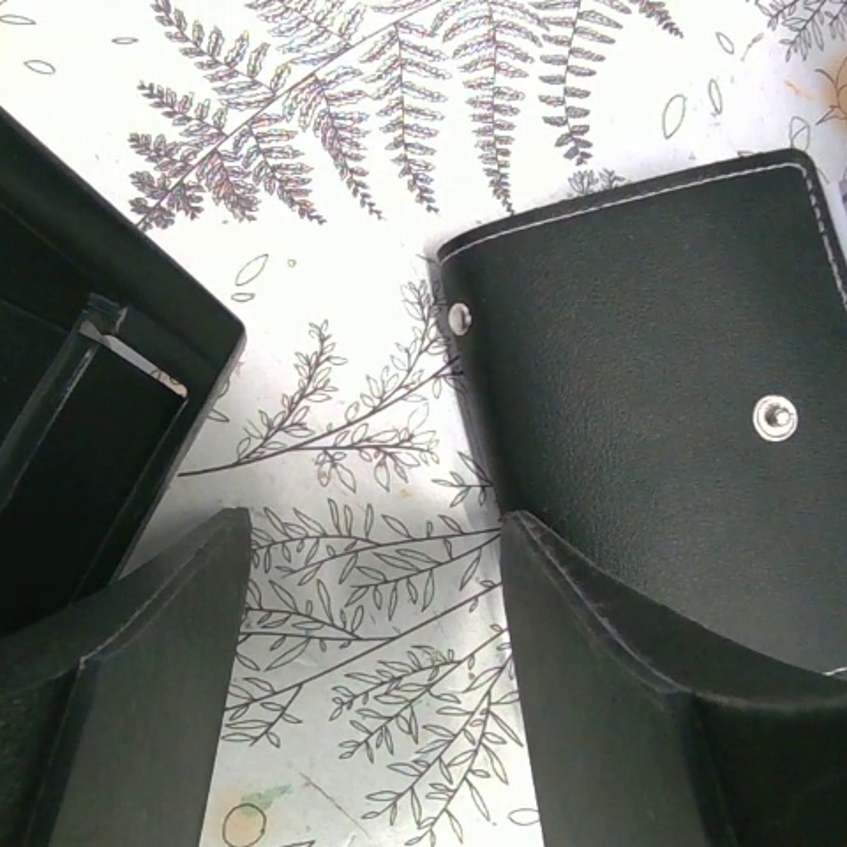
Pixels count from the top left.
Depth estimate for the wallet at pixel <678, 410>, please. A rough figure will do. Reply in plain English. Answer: About 15 centimeters from the camera.
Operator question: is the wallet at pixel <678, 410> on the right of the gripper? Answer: Yes.
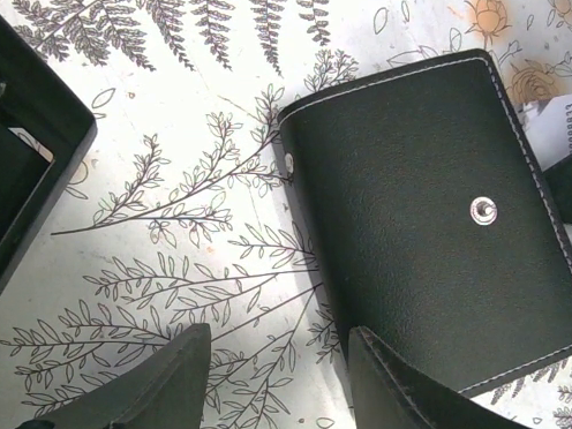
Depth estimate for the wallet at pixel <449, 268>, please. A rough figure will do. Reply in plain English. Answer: About 15 centimeters from the camera.
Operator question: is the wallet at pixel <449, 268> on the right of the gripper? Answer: Yes.
